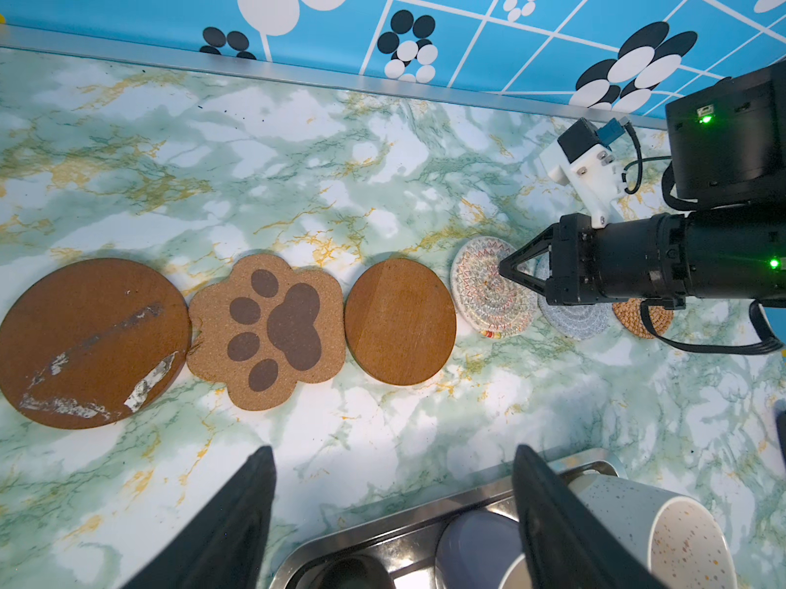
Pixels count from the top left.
Question: If we keep only the pixel columns to the left of the speckled cream cup's center, is the cork paw's center kept?
Answer: yes

Question: Which side of the cork paw do I put my fingers on to slide it farther from the gripper, right or left, in the camera view?
Answer: right

Question: If a banner gradually covered the image from the bottom up, which of the cork paw or the speckled cream cup would be hidden first?
Answer: the speckled cream cup

Question: In image pixel coordinates, with x growing rightward, does the scuffed brown disc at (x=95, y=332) have a larger x value than the speckled cream cup?
Answer: no

